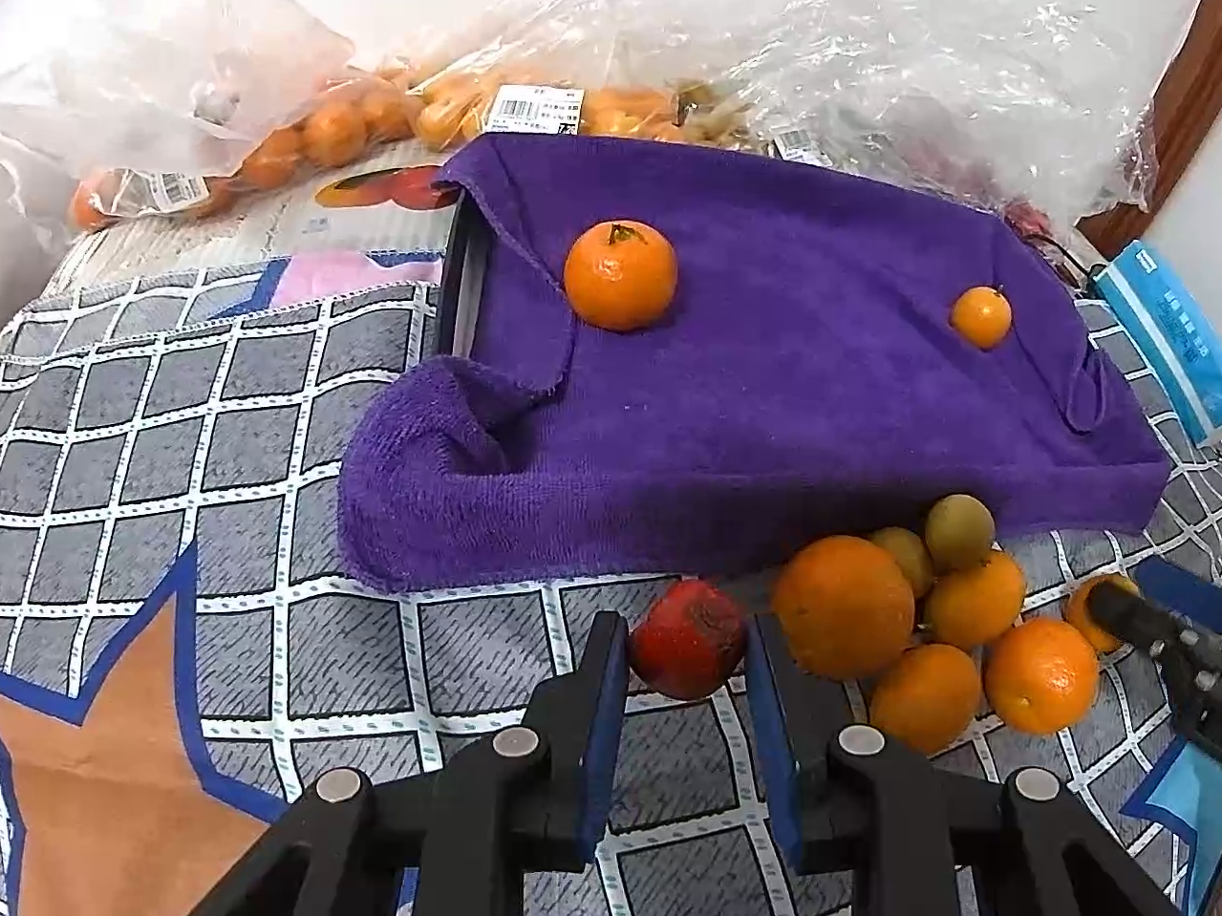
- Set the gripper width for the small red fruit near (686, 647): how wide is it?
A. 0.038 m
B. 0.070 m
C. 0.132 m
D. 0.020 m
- D
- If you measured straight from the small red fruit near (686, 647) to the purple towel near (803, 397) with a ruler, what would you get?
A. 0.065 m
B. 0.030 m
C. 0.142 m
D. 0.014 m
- C
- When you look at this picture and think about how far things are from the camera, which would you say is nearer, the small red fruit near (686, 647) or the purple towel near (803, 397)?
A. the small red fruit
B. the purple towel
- A
